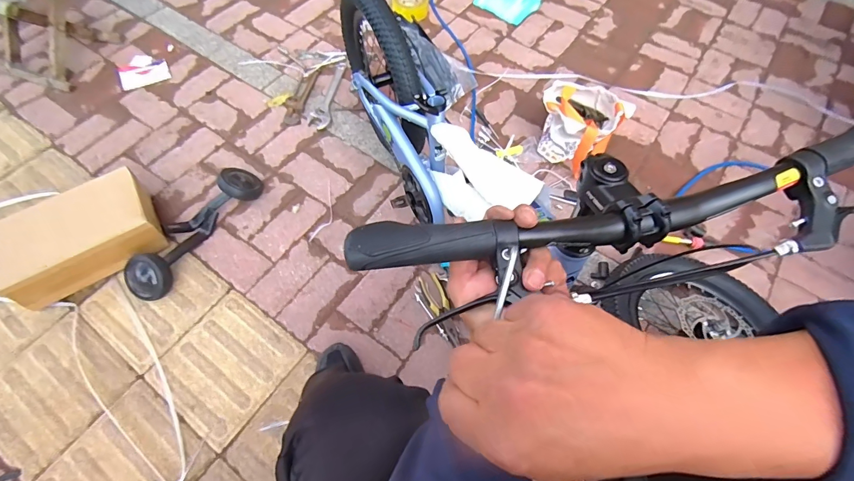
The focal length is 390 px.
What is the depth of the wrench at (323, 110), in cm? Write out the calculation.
Edge pixels: (345, 62), (308, 125)
True size across the view ≈ 23.1 cm
Size in the image = √((345 − 308)² + (125 − 62)²) = 73 px
Depth = focal length × true size ÷ size in the image = 390 × 23.1 ÷ 73 = 123.4 cm
